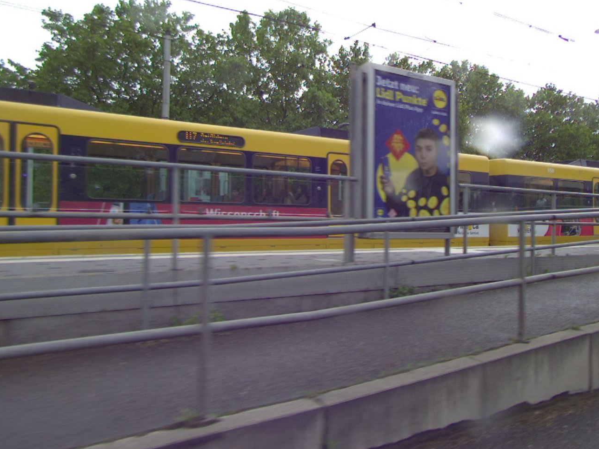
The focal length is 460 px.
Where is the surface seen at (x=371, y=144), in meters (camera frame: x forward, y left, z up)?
(4.99, -0.80, 0.85)

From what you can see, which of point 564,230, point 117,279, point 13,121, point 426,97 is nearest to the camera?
point 117,279

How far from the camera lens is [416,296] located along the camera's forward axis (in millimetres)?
5143

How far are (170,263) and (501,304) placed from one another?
319 centimetres

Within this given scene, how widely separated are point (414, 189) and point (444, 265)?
94 cm

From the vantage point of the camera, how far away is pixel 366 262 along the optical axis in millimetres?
4760

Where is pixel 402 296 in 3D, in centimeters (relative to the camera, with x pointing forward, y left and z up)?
(505, -115, -77)

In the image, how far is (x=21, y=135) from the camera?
8400 mm

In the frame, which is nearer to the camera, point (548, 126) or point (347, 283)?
point (347, 283)

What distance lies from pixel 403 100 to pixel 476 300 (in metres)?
2.28

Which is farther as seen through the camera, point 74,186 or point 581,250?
point 74,186

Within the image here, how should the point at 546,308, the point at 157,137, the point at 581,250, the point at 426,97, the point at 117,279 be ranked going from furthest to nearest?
1. the point at 157,137
2. the point at 581,250
3. the point at 426,97
4. the point at 546,308
5. the point at 117,279

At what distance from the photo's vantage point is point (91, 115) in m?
8.85

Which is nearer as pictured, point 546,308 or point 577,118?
point 546,308

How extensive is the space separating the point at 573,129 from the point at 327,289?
4911cm

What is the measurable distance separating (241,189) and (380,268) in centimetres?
593

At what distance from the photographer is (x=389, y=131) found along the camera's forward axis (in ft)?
16.8

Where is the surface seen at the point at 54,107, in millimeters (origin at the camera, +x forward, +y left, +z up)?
(8573, 4517, 2083)

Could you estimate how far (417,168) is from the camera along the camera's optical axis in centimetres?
530

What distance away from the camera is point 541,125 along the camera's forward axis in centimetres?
4533

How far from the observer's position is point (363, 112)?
197 inches

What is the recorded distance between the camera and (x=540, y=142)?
154 ft

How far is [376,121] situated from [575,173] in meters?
14.1
